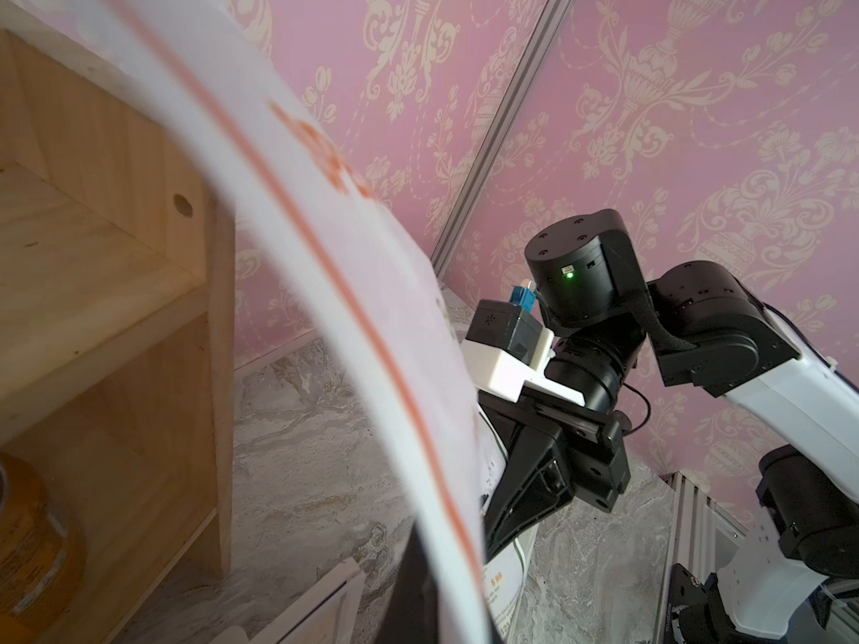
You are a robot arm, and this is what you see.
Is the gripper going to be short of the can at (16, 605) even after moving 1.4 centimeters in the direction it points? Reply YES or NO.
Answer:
YES
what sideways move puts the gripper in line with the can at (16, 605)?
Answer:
20.0 centimeters to the left
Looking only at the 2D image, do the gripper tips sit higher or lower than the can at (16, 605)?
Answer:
higher
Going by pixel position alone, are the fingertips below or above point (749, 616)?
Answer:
above
